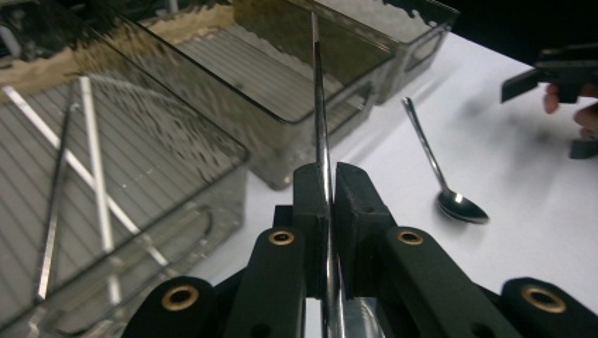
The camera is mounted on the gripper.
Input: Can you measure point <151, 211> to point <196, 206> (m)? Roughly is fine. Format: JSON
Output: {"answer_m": 0.09}
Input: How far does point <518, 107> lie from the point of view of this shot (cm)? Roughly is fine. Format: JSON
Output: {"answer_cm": 40}
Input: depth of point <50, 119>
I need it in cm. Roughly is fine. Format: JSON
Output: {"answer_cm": 27}
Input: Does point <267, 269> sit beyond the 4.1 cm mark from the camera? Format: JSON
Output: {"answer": true}
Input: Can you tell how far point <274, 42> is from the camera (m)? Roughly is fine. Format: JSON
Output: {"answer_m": 0.38}
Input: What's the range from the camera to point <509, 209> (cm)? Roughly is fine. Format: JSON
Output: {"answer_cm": 28}
